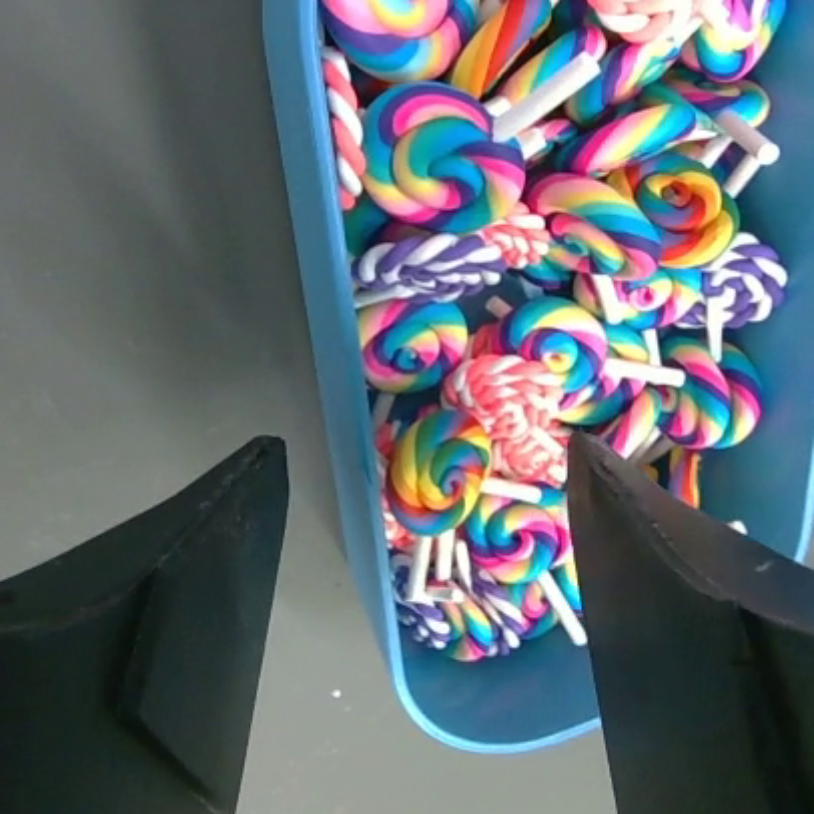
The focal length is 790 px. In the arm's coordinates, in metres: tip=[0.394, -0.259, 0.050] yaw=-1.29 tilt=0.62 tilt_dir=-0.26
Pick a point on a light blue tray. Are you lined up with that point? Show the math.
Light blue tray: pixel (532, 698)
Spot straight below the gripper: (408, 434)
Offset right in the picture: about 0.026 m
Offset up in the picture: about -0.069 m
Picture right, in the arm's axes = (cos(yaw), sin(yaw)) = (cos(-1.29), sin(-1.29)) = (0.277, -0.961)
Picture up, in the arm's axes = (-sin(yaw), cos(yaw)) = (0.961, 0.277)
Move = offset right * picture right + offset up * picture up = 0.026 * (0.277, -0.961) + (-0.069) * (0.961, 0.277) = (-0.059, -0.044) m
Target = tip + move = (0.394, -0.259) + (-0.059, -0.044) = (0.335, -0.303) m
Length of the move = sqrt((-0.059)^2 + (-0.044)^2) = 0.074 m
Lined up (within 0.02 m)? 0.074 >= 0.02, so no
